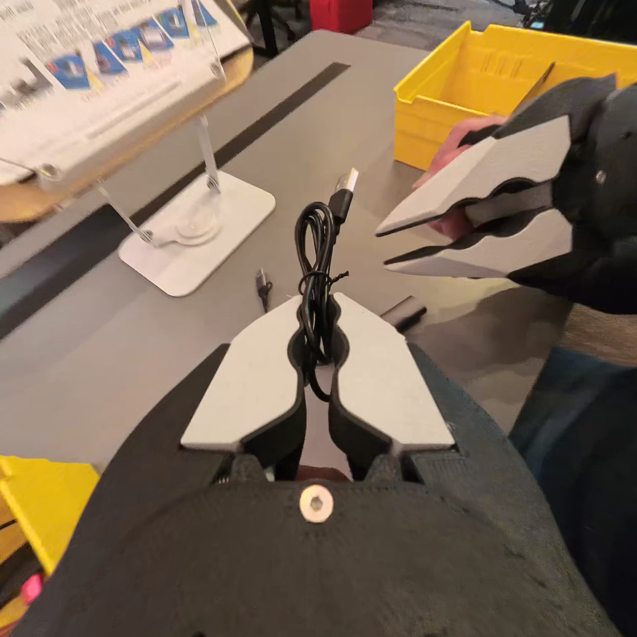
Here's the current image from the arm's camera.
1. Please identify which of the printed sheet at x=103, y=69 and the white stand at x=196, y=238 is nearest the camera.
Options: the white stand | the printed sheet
the printed sheet
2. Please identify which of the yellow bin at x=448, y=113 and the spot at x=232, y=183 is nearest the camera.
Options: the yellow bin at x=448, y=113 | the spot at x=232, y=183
the yellow bin at x=448, y=113
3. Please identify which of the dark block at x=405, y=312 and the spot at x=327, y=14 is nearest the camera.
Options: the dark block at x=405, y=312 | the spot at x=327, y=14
the dark block at x=405, y=312
